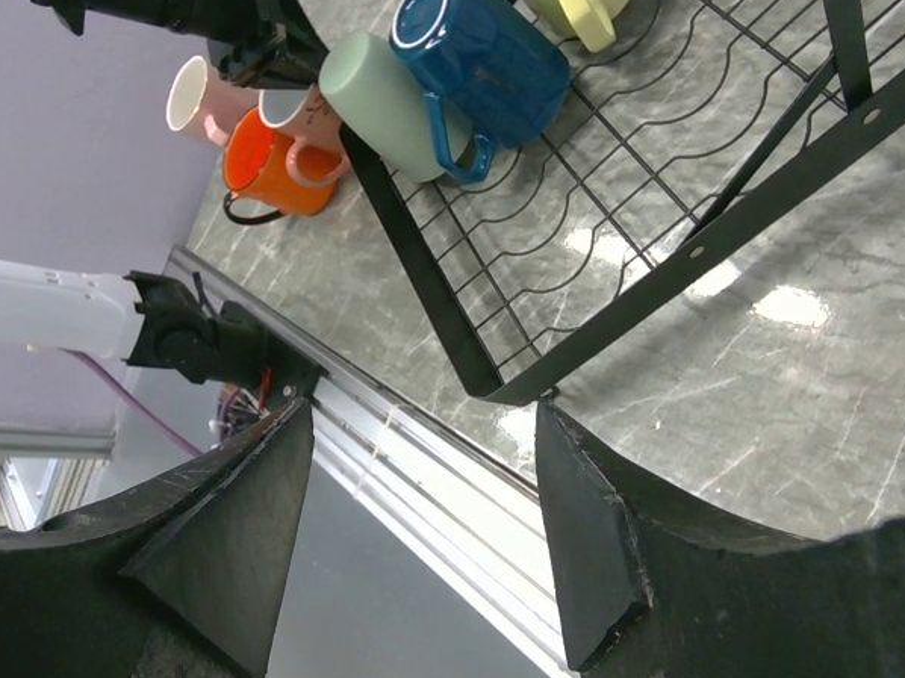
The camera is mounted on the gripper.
Measure how far the blue cup @ (462, 38) is from the gripper's fingertips. (in inches) No need to be exact. Reply in plain English. Around 11 inches, I'd say.
Measure how far the green cup @ (366, 87) is from the gripper's fingertips. (in inches) No need to be exact. Reply in plain English. Around 13 inches, I'd say.
